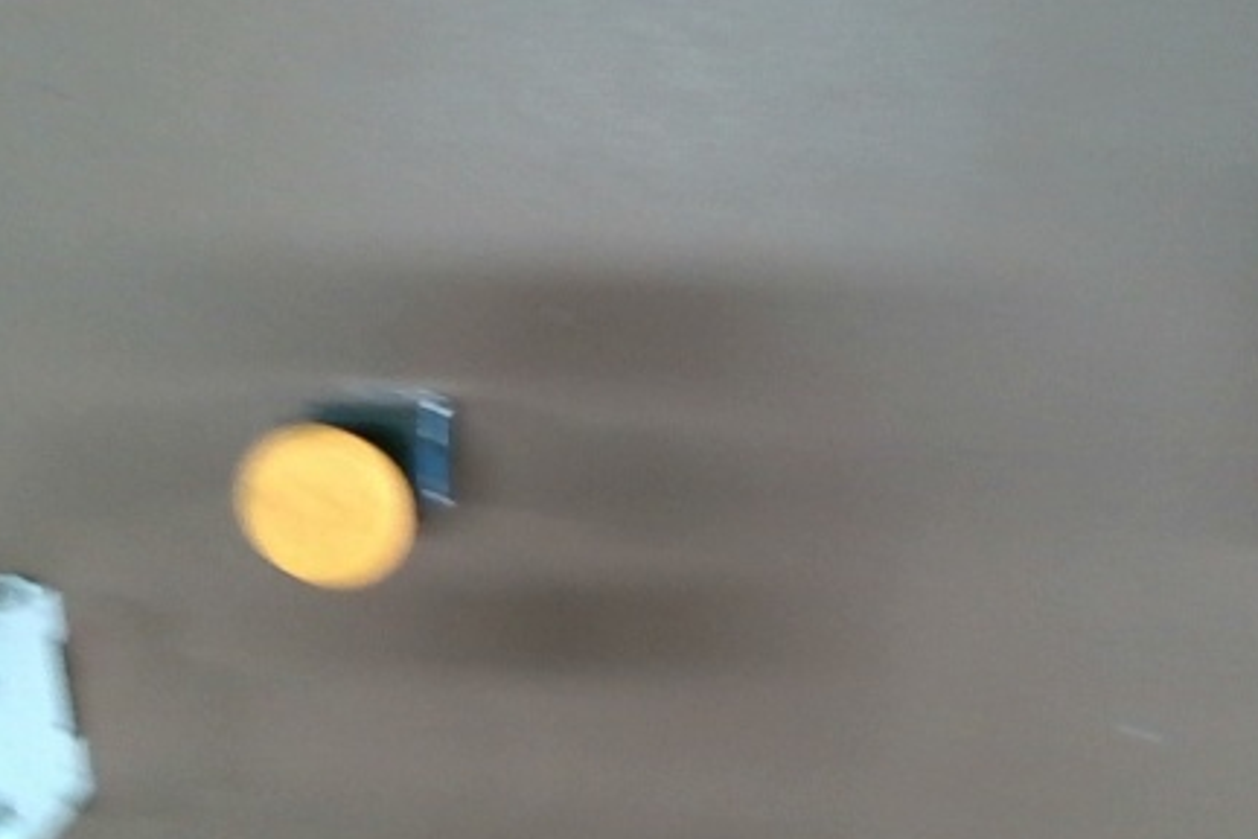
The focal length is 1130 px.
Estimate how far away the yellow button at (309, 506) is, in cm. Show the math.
True span: about 4.2 cm
Edge pixels: (237, 506), (414, 506)
Span in pixels = 414 - 237 = 177 px
Distance from the camera = focal length * true span / span in pixels = 1130 * 4.2 / 177 = 26.8 cm
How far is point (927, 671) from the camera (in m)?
0.36
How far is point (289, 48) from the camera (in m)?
0.30
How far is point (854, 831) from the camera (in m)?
0.37
